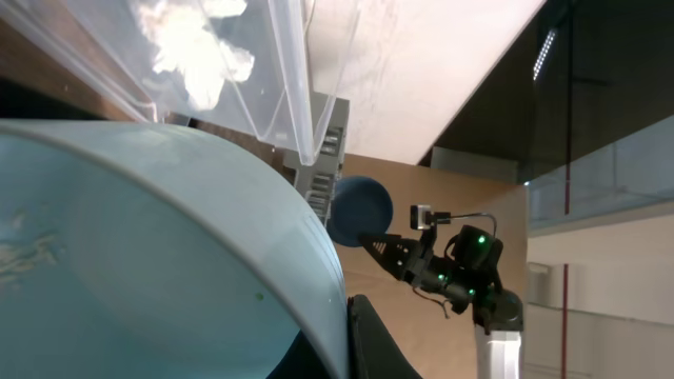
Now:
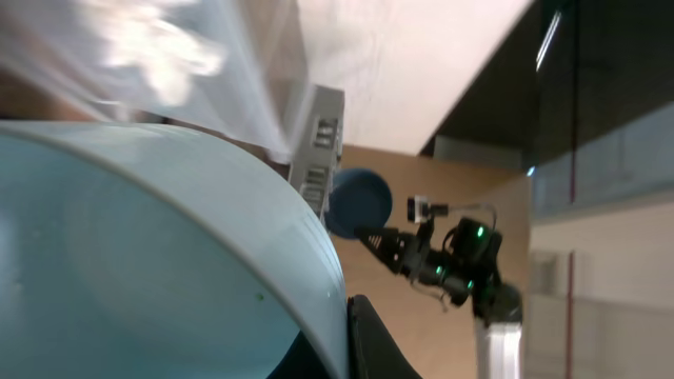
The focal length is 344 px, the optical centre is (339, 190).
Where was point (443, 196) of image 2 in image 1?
[442, 205]
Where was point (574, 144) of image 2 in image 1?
[568, 158]
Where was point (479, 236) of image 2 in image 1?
[480, 244]
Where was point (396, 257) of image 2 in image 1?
[400, 263]
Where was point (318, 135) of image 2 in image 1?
[324, 142]
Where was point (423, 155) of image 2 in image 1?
[422, 166]
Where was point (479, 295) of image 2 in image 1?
[480, 302]
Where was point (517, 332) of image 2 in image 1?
[517, 339]
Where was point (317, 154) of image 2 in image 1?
[323, 161]
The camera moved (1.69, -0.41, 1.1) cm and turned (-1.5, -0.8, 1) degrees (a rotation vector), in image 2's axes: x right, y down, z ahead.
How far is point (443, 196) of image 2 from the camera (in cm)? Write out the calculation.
In image 1: (442, 205)
Lens distortion: small
With the camera's turn undone = (442, 205) rotated by (1.5, 0.8, -1) degrees = (447, 194)
Shift in x = 447 - 443 = 4 px, too small to triangulate
Depth ≈ 116.7 cm
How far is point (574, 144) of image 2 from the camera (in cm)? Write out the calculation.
In image 1: (568, 158)
Lens distortion: small
With the camera's turn undone = (568, 158) rotated by (1.5, 0.8, -1) degrees = (575, 144)
Shift in x = 575 - 574 = 1 px, too small to triangulate
Depth ≈ 253.4 cm
